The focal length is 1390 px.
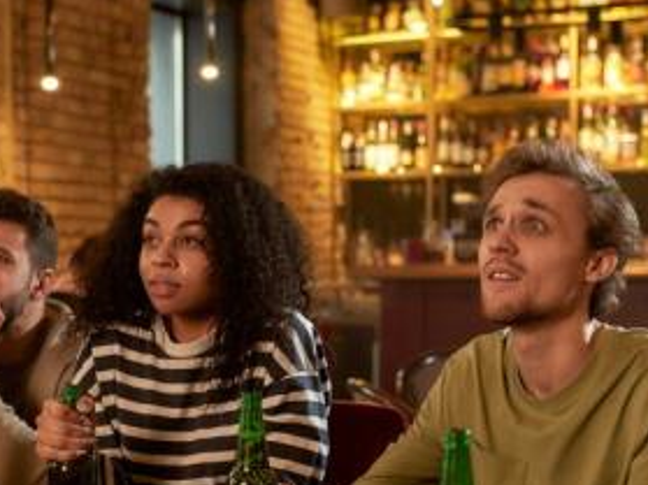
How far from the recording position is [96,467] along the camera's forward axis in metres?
1.92

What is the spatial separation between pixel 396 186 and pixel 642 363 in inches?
273

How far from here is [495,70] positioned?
8095 mm

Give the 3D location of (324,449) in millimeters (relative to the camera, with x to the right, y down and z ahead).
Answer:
(0, 303, 2034)

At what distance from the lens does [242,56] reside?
26.3 ft

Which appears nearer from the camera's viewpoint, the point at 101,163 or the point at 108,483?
the point at 108,483

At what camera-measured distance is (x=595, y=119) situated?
7.92 m

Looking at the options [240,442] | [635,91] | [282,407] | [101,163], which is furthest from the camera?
[635,91]

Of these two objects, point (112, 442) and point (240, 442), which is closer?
point (240, 442)

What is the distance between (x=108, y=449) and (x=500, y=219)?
700mm

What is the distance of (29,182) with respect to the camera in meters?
5.89

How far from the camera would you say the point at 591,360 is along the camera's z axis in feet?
5.92

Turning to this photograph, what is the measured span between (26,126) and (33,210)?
10.9 ft

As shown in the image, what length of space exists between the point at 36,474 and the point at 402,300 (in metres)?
4.08

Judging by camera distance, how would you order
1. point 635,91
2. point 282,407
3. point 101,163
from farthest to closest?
1. point 635,91
2. point 101,163
3. point 282,407

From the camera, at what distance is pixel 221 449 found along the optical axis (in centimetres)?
206

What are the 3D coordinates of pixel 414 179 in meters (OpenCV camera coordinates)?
(0.55, -0.38, 8.58)

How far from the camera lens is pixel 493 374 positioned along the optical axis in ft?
6.17

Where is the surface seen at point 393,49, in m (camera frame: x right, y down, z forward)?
(0.42, -1.19, 8.69)

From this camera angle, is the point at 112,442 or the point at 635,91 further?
the point at 635,91

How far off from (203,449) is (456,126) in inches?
252

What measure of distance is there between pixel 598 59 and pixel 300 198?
184cm

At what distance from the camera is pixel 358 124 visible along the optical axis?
8.71 m
